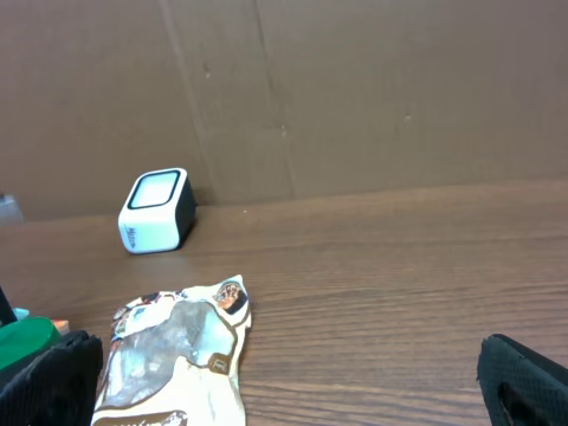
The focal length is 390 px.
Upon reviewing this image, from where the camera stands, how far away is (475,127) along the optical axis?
53.3 centimetres

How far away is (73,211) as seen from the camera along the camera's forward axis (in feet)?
2.639

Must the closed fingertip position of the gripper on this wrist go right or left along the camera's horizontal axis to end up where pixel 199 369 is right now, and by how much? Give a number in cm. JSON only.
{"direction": "left", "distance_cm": 7.0}

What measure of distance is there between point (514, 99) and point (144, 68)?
552 millimetres

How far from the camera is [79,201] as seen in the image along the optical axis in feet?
2.607

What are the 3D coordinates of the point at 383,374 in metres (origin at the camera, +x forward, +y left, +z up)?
(0.299, -0.079, -0.127)

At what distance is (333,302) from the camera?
0.389 metres

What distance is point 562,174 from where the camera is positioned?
53.1 cm

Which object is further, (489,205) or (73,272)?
(73,272)

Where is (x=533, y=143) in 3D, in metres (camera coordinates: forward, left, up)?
(0.524, -0.350, 0.097)

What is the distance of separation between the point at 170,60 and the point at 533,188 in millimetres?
564

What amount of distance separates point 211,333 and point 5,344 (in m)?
0.155

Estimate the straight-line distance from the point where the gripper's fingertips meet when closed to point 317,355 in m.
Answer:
0.254

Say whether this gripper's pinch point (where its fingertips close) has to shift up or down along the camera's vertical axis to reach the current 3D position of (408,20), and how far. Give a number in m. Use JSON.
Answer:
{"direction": "up", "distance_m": 0.287}

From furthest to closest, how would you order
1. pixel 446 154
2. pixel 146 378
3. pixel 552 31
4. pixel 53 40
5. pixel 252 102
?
pixel 53 40 → pixel 252 102 → pixel 446 154 → pixel 552 31 → pixel 146 378

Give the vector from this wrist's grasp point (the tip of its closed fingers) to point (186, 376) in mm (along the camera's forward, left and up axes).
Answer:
(205, 79, -93)

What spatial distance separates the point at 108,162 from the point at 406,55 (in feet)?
1.814

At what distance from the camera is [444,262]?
410 millimetres

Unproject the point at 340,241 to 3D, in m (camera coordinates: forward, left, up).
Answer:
(0.492, -0.073, -0.037)

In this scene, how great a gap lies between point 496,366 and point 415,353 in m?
0.247

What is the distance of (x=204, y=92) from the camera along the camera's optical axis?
61.2 centimetres

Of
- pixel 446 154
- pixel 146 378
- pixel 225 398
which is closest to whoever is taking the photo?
pixel 225 398

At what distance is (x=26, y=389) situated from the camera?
7.1cm

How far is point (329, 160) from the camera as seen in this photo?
612 millimetres

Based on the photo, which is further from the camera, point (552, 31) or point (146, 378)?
point (552, 31)

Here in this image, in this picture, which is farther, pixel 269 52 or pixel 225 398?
pixel 269 52

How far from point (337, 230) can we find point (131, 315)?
0.899ft
